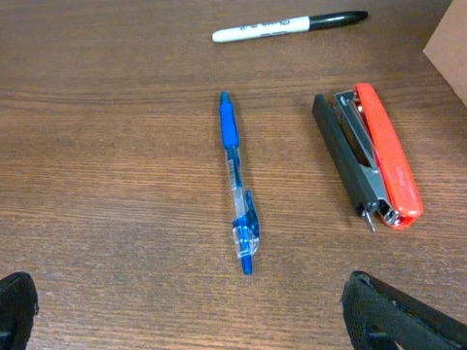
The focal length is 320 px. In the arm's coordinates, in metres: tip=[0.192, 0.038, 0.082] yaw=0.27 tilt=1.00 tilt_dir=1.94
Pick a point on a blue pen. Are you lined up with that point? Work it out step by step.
Blue pen: at (245, 227)
Spot straight below the gripper: (216, 322)
Error right in the image ≈ 0.019 m
Error up in the image ≈ 0.052 m
Image right, in the arm's axes = (cos(yaw), sin(yaw)) = (cos(0.27), sin(0.27)) = (0.964, 0.267)
Image up, in the arm's axes = (-sin(yaw), cos(yaw)) = (-0.267, 0.964)
Move = error right × image right + error up × image up = 0.019 × (0.964, 0.267) + 0.052 × (-0.267, 0.964) = (0.004, 0.055) m
Goal = tip + move = (0.192, 0.038) + (0.004, 0.055) = (0.196, 0.093) m
Distance to move = √(0.004² + 0.055²) = 0.055 m
Lined up (within 0.02 m)? 0.055 ≥ 0.02, so no
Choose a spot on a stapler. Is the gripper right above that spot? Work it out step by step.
Stapler: at (362, 141)
Spot straight below the gripper: (216, 322)
Error right in the image ≈ 0.097 m
Error up in the image ≈ 0.103 m
Image right, in the arm's axes = (cos(yaw), sin(yaw)) = (cos(0.27), sin(0.27)) = (0.964, 0.267)
Image up, in the arm's axes = (-sin(yaw), cos(yaw)) = (-0.267, 0.964)
Move = error right × image right + error up × image up = 0.097 × (0.964, 0.267) + 0.103 × (-0.267, 0.964) = (0.066, 0.125) m
Goal = tip + move = (0.192, 0.038) + (0.066, 0.125) = (0.258, 0.163) m
Distance to move = √(0.066² + 0.125²) = 0.141 m
Lined up (within 0.02 m)? 0.141 ≥ 0.02, so no
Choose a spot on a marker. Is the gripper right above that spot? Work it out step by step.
Marker: at (305, 23)
Spot straight below the gripper: (216, 322)
Error right in the image ≈ 0.086 m
Error up in the image ≈ 0.241 m
Image right, in the arm's axes = (cos(yaw), sin(yaw)) = (cos(0.27), sin(0.27)) = (0.964, 0.267)
Image up, in the arm's axes = (-sin(yaw), cos(yaw)) = (-0.267, 0.964)
Move = error right × image right + error up × image up = 0.086 × (0.964, 0.267) + 0.241 × (-0.267, 0.964) = (0.019, 0.255) m
Goal = tip + move = (0.192, 0.038) + (0.019, 0.255) = (0.211, 0.293) m
Distance to move = √(0.019² + 0.255²) = 0.256 m
Lined up (within 0.02 m)? 0.256 ≥ 0.02, so no
